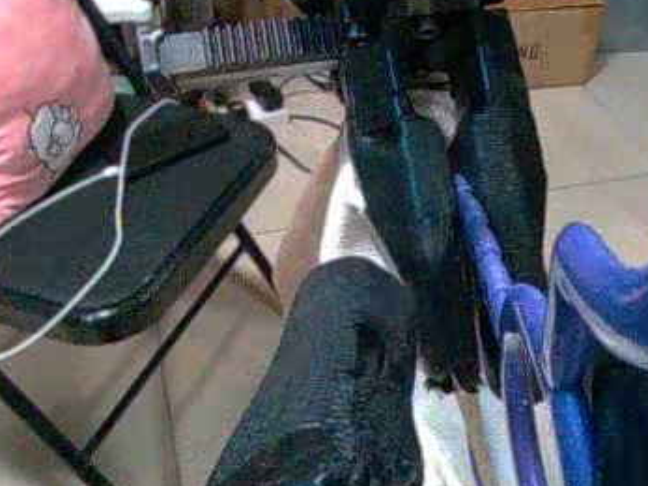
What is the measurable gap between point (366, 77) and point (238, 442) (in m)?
0.097

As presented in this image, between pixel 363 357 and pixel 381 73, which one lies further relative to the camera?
pixel 381 73

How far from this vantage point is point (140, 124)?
3.097ft

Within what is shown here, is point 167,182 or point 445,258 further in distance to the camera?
point 167,182

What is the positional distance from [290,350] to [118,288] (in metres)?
0.715

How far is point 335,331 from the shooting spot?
0.077 meters

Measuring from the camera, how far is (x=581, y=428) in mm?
73

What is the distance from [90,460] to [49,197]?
352mm

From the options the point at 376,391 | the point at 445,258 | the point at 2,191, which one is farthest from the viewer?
the point at 2,191

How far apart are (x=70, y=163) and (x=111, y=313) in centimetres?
22.9

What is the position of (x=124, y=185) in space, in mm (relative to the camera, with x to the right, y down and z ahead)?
(-218, -63, 874)

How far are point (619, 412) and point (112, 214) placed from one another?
2.679 ft

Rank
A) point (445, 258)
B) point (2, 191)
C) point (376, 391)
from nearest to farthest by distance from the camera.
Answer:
point (376, 391) → point (445, 258) → point (2, 191)

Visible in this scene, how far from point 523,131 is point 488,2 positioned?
2.9cm

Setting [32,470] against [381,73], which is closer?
[381,73]

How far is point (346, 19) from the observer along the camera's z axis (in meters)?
0.154

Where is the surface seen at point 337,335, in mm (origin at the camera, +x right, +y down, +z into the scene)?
(1, 9, 76)

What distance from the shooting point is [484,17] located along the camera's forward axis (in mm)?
154

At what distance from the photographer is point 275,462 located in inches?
2.51

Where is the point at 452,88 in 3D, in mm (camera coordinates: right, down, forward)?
(28, -33, 161)

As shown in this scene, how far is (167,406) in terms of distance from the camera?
1097mm

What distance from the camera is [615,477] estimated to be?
0.067 metres

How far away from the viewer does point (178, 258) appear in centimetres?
79.9
